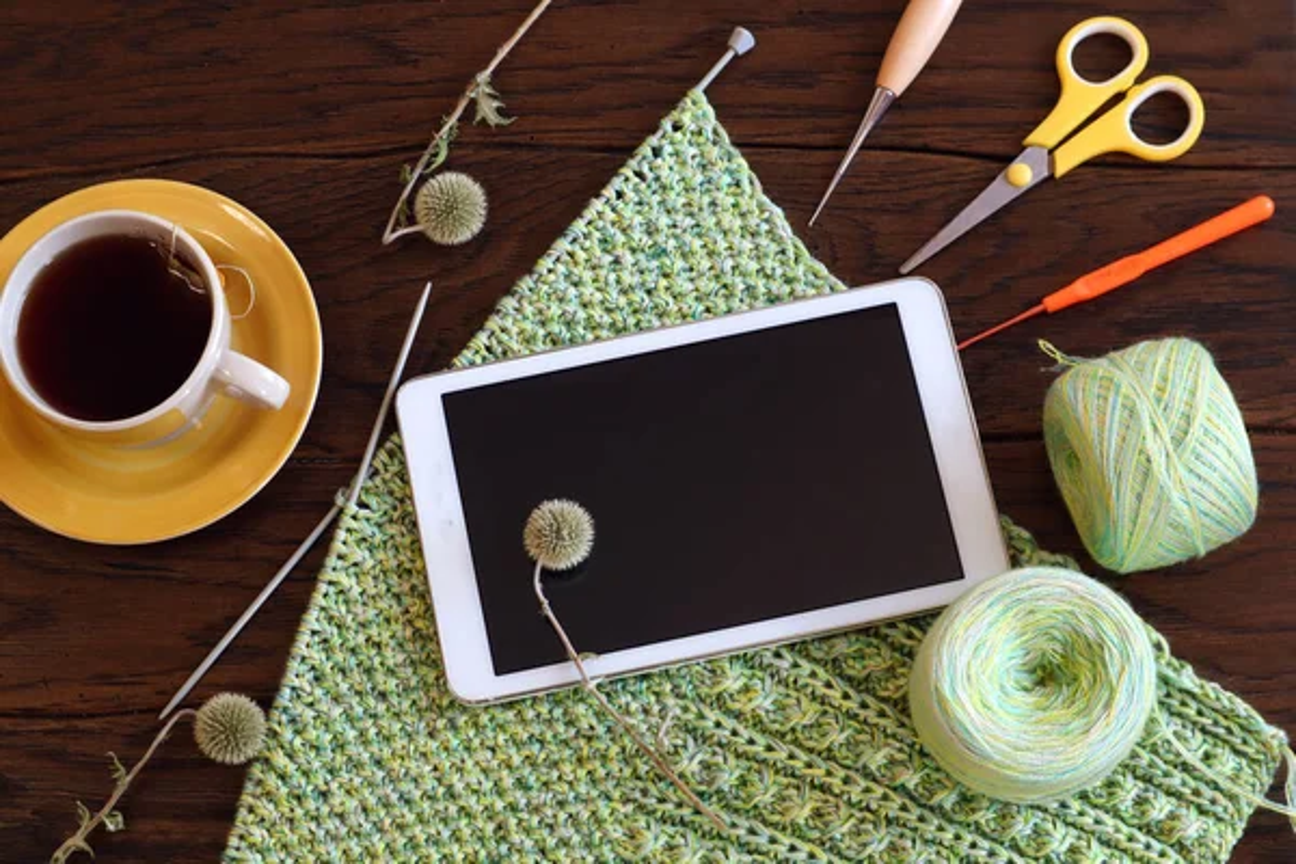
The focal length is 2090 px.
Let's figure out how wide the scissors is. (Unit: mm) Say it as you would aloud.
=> fifty-four millimetres
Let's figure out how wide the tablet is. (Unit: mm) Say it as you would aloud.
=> one hundred twenty-one millimetres
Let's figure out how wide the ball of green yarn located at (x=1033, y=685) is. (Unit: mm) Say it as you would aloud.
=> eighty-five millimetres
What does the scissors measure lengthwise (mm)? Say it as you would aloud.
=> one hundred twenty-five millimetres
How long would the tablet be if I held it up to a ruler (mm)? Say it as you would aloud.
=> two hundred five millimetres
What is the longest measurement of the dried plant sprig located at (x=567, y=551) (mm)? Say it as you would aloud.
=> one hundred thirty-two millimetres
